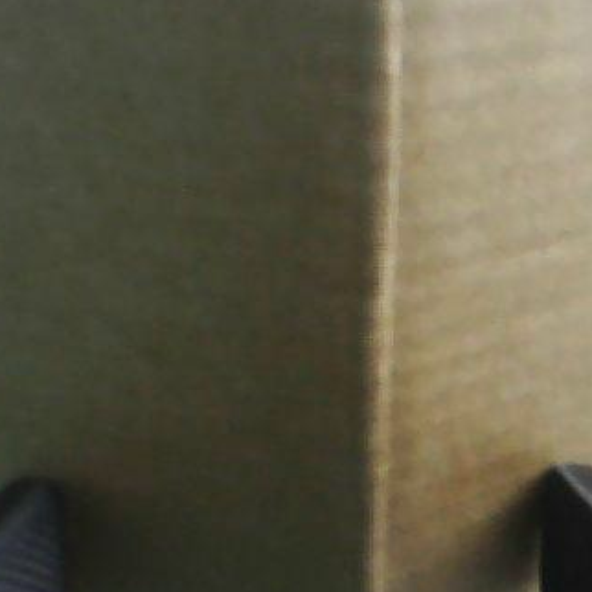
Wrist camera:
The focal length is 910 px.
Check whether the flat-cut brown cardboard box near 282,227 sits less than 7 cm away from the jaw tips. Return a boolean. true
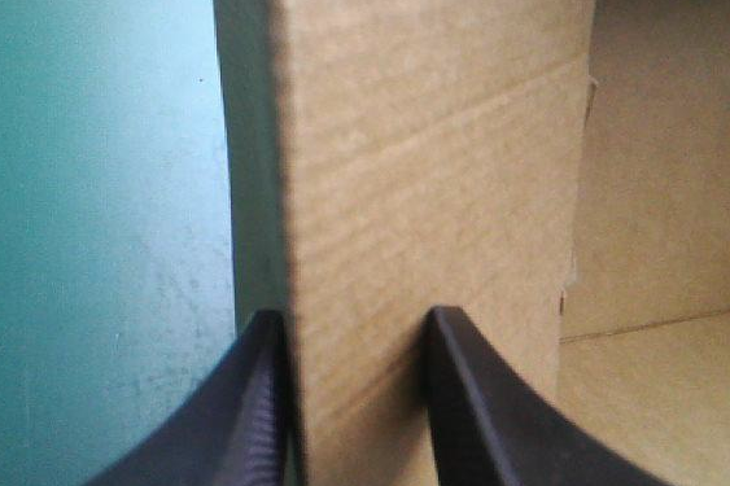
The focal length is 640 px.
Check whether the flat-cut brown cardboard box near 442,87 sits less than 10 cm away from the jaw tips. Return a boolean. true
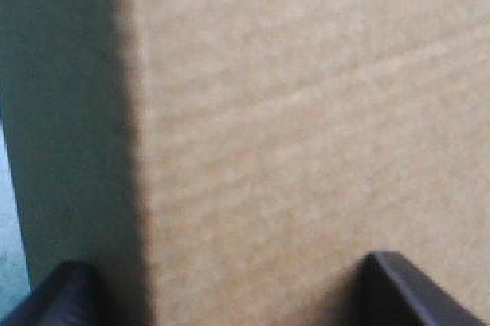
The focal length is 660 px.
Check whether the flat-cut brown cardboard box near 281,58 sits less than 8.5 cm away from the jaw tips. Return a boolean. true
